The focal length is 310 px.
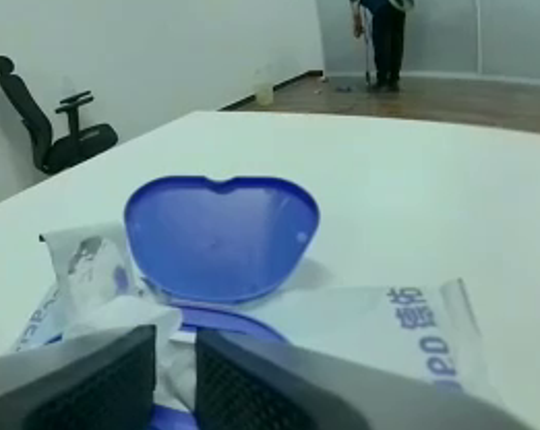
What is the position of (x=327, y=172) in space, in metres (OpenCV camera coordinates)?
(0.051, -0.036, 0.279)

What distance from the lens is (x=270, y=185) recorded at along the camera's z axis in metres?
0.178

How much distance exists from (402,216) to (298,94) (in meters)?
3.767

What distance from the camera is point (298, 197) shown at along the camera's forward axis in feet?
0.569

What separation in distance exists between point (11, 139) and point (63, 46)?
80.9 centimetres

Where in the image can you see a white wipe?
(176, 381)

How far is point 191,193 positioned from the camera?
0.177 meters

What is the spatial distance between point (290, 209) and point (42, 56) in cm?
242.7

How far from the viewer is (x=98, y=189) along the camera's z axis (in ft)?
0.989

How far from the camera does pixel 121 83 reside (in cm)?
222.2

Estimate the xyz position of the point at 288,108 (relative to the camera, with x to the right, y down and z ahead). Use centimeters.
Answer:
(21.9, -107.9, 314.7)

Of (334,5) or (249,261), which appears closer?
(249,261)

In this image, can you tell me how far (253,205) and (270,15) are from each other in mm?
4180

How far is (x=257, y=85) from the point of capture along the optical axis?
10.890ft

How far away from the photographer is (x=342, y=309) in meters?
0.137

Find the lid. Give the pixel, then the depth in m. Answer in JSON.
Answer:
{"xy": [220, 234], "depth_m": 0.163}

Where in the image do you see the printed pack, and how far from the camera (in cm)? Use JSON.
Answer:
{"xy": [418, 331], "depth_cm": 12.1}

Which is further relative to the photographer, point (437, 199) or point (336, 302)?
point (437, 199)

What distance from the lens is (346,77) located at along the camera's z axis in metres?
4.245

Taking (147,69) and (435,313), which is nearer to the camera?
(435,313)
